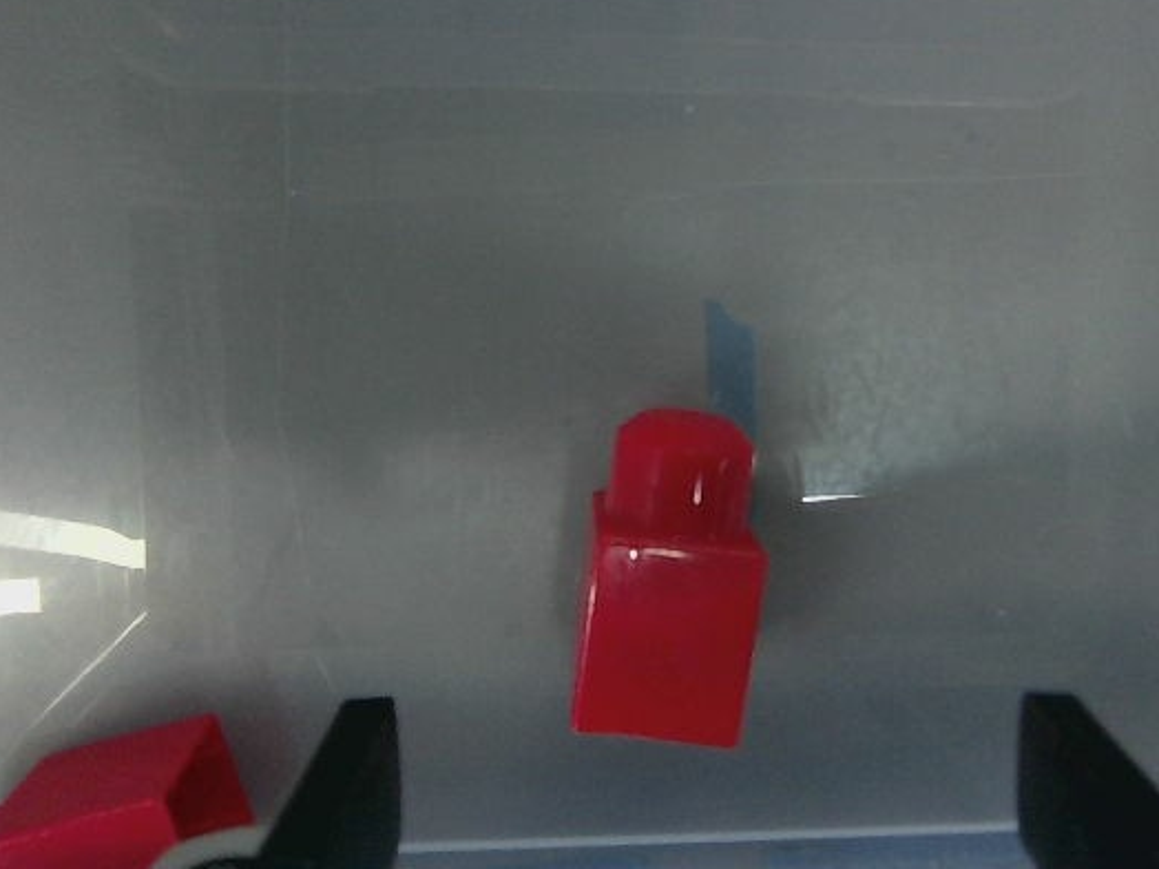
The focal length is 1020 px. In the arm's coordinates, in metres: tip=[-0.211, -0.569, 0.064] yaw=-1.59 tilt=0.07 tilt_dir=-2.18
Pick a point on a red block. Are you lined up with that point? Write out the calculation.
Red block: at (675, 587)
Where the gripper would land: (694, 643)
Error right in the image ≈ -0.004 m
Error up in the image ≈ 0.011 m
Image right, in the arm's axes = (cos(yaw), sin(yaw)) = (cos(-1.59), sin(-1.59)) = (-0.019, -1.000)
Image up, in the arm's axes = (-sin(yaw), cos(yaw)) = (1.000, -0.019)
Move = error right × image right + error up × image up = -0.004 × (-0.019, -1.000) + 0.011 × (1.000, -0.019) = (0.011, 0.004) m
Target = tip + move = (-0.211, -0.569) + (0.011, 0.004) = (-0.200, -0.565) m
Distance to move = √(0.011² + 0.004²) = 0.012 m
Lined up (within 0.02 m)? 0.012 < 0.02, so yes
